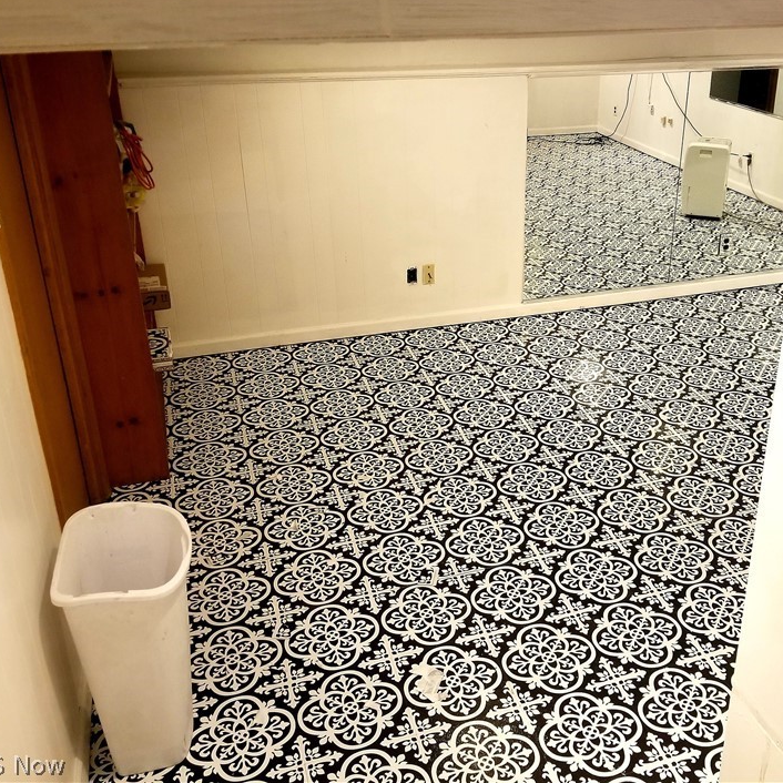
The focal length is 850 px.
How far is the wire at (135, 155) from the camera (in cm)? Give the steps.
Edge pixels: (121, 120), (149, 190)
Actual size ≈ 32.4 cm
Size in the image = √((149 - 121)² + (190 - 120)²) = 75 px
Depth = focal length × actual size / size in the image = 850 × 32.4 / 75 = 367.2 cm
